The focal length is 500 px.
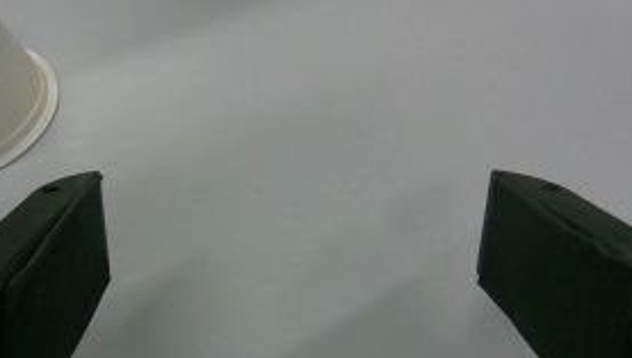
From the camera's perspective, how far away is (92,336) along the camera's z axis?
105 mm

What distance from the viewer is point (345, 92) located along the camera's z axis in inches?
6.04

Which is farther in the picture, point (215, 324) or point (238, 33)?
point (238, 33)

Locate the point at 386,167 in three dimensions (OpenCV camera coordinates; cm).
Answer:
(1.9, -0.3, 14.0)

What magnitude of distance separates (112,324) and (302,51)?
0.101 meters

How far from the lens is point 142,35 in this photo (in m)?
0.158

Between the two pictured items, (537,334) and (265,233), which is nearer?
(537,334)

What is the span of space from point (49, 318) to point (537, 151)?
0.436 ft

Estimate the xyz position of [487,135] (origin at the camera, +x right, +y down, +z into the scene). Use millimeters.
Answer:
(49, -13, 150)

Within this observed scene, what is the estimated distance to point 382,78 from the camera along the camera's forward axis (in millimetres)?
158

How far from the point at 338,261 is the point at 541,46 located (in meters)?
0.109

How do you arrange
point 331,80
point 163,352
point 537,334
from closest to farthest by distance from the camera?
point 537,334
point 163,352
point 331,80

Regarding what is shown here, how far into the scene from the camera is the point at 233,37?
161mm

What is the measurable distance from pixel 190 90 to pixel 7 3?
0.079 meters

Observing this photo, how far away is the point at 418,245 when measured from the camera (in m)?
0.128

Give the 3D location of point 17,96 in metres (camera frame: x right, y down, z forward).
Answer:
(-0.080, -0.022, 0.123)

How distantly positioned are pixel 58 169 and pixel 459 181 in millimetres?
109

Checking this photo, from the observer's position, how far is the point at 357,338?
0.113 meters

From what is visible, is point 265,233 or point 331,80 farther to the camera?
point 331,80

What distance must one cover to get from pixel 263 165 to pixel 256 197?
0.034 feet

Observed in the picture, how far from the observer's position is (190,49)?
15.6 centimetres

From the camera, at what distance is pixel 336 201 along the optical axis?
0.132 meters

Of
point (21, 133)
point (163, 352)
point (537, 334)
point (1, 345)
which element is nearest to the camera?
point (1, 345)
